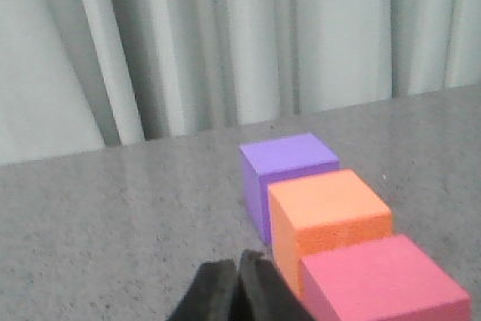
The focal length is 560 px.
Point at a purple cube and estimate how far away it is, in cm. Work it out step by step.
Position in the image: (298, 155)
Opposite edges: (247, 202), (311, 134)
Size in the image = sqrt((311 - 247)**2 + (202 - 134)**2) = 93 px
True size ~ 7.4 cm
Distance = focal length * true size / size in the image = 560 * 7.4 / 93 = 44.6 cm
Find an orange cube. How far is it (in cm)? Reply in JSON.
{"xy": [329, 210], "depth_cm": 33.3}
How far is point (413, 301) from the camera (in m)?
0.251
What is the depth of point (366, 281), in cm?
26.8
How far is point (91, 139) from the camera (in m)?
0.642
